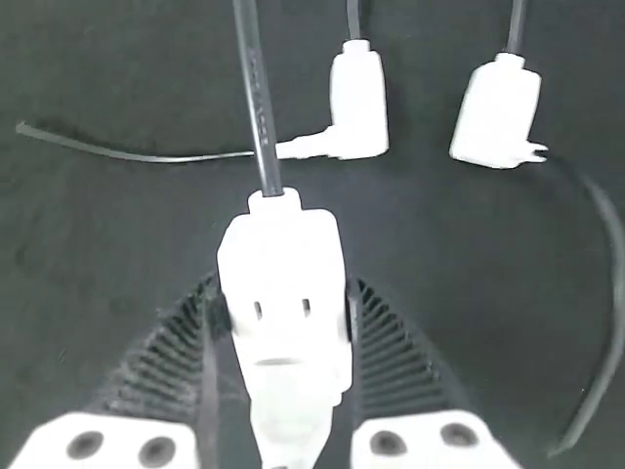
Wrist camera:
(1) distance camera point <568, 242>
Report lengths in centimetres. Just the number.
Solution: 24.8
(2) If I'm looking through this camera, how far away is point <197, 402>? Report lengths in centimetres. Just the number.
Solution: 8.4
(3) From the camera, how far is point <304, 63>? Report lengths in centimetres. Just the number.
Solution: 23.1
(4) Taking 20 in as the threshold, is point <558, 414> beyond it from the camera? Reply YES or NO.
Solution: NO
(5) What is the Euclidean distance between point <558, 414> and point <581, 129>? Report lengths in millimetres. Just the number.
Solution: 166
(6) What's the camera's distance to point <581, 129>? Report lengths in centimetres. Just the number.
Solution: 23.8
